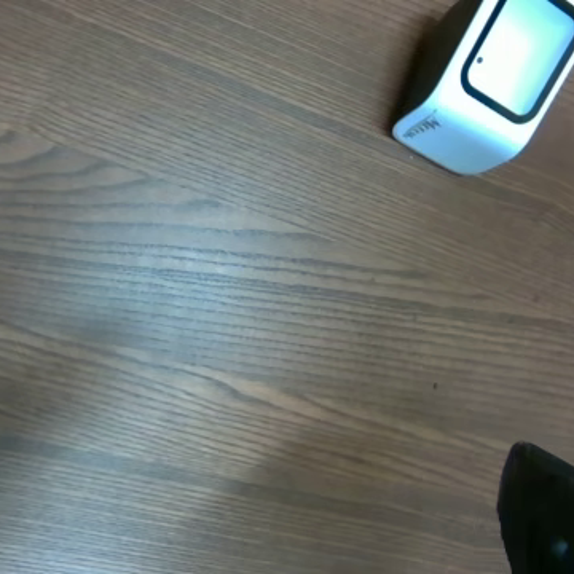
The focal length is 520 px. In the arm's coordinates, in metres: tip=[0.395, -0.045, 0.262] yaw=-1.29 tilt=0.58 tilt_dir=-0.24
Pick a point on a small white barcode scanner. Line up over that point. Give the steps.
Small white barcode scanner: pixel (503, 47)
Going straight down, the gripper lands at: (96, 349)
Error right in the image ~ 0.268 m
Error up in the image ~ 0.216 m
Image right, in the arm's axes = (cos(yaw), sin(yaw)) = (cos(-1.29), sin(-1.29)) = (0.277, -0.961)
Image up, in the arm's axes = (-sin(yaw), cos(yaw)) = (0.961, 0.277)
Move = error right * image right + error up * image up = 0.268 * (0.277, -0.961) + 0.216 * (0.961, 0.277) = (0.282, -0.198) m
Goal = tip + move = (0.395, -0.045) + (0.282, -0.198) = (0.677, -0.243) m
Length of the move = sqrt(0.282**2 + (-0.198)**2) = 0.345 m
Lined up already (within 0.02 m)? 0.345 >= 0.02, so no
